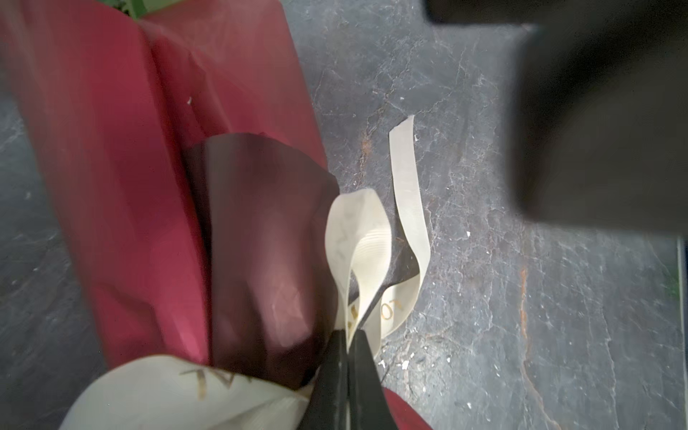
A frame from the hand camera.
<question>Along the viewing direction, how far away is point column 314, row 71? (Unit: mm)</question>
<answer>Roughly 228 mm</answer>
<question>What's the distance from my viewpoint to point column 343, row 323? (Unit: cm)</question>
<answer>Roughly 9.2 cm</answer>
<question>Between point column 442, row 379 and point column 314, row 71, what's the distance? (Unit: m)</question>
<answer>Roughly 0.253 m</answer>
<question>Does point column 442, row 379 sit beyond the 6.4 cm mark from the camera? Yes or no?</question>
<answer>Yes</answer>
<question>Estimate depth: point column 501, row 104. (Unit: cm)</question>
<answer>Roughly 29.7 cm</answer>
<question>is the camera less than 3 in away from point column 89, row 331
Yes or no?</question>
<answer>No</answer>
